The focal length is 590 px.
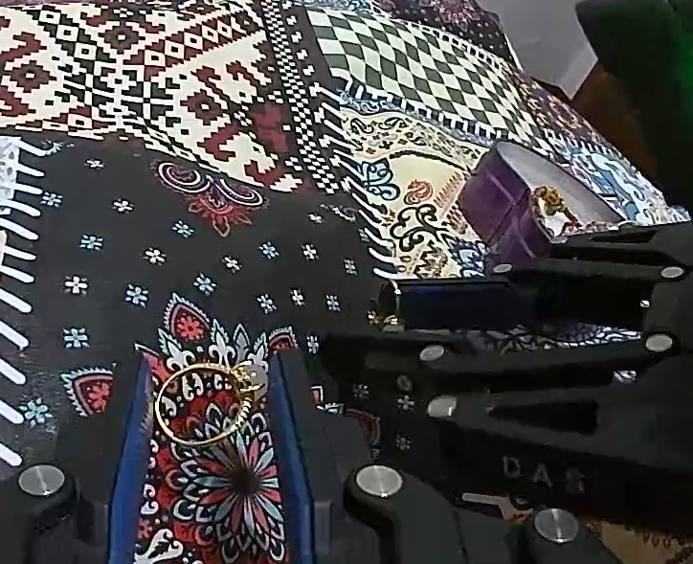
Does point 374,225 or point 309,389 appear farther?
point 374,225

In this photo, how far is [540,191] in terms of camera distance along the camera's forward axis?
0.847ft

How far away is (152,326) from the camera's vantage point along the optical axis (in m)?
0.15

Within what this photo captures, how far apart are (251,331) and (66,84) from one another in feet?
0.44

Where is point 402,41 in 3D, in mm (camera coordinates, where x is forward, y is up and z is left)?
(368, 157, -42)

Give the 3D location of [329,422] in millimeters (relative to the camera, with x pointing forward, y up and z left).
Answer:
(100, -24, 2)

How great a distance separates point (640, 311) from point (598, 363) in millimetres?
44

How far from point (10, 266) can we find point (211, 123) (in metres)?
0.13

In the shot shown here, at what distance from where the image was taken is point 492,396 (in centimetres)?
14.1

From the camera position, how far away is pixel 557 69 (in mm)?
2243

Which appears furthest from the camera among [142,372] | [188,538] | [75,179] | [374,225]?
[374,225]

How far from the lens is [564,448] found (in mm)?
113

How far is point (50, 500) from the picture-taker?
0.227 ft

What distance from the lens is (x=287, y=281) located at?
19.5 centimetres

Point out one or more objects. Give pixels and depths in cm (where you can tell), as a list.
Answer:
- patterned bedspread [117,103]: 22.5 cm
- gold ring [208,405]

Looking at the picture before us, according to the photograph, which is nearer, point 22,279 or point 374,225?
point 22,279

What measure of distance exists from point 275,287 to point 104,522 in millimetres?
122

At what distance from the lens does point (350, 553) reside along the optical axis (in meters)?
0.07
